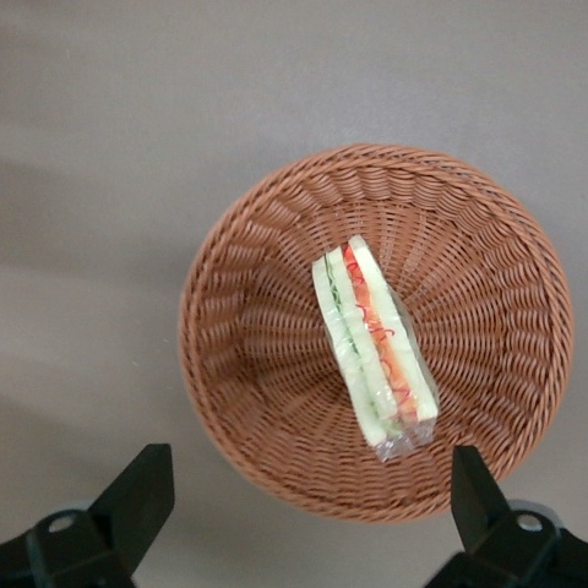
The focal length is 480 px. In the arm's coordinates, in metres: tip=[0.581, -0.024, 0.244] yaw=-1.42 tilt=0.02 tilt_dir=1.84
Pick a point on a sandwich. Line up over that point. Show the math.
Sandwich: at (374, 349)
Spot straight below the gripper: (336, 339)
Error right in the picture ≈ 0.025 m
Error up in the picture ≈ -0.004 m
Picture right, in the arm's axes = (cos(yaw), sin(yaw)) = (cos(-1.42), sin(-1.42)) = (0.150, -0.989)
Picture up, in the arm's axes = (-sin(yaw), cos(yaw)) = (0.989, 0.150)
Move = error right × picture right + error up × picture up = 0.025 × (0.150, -0.989) + (-0.004) × (0.989, 0.150) = (0.000, -0.025) m
Target = tip + move = (0.581, -0.024) + (0.000, -0.025) = (0.581, -0.049) m
Length of the move = √(0.000² + (-0.025)²) = 0.025 m
Lined up to begin with (within 0.02 m)? 0.025 ≥ 0.02, so no
